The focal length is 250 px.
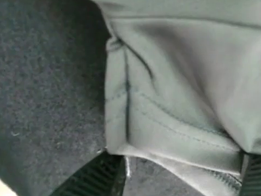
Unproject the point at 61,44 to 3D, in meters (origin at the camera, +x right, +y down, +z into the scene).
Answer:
(-0.030, -0.024, 0.113)

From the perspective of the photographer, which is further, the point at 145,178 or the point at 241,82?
the point at 145,178

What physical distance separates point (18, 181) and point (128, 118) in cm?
9.8

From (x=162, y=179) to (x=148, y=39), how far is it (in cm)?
8.0

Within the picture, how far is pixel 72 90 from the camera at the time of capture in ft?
0.404

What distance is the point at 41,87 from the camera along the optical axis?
12.6 centimetres

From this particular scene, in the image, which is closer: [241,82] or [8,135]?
[241,82]

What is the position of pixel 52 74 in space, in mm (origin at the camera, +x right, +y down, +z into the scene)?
(-37, -11, 121)

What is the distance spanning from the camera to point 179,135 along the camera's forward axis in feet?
0.370

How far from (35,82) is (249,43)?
0.099m

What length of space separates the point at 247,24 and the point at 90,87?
7.3 cm

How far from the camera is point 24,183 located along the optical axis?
165 millimetres

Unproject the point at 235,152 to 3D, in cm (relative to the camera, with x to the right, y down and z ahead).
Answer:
(4.9, 2.6, 11.2)

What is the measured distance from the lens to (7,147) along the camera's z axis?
5.98 inches

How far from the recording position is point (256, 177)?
0.092 meters

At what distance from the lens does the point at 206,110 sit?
110mm

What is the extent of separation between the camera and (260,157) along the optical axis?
104 mm

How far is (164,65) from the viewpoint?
0.106 metres

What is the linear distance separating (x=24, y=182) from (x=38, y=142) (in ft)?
0.127

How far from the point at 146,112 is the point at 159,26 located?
0.126 feet
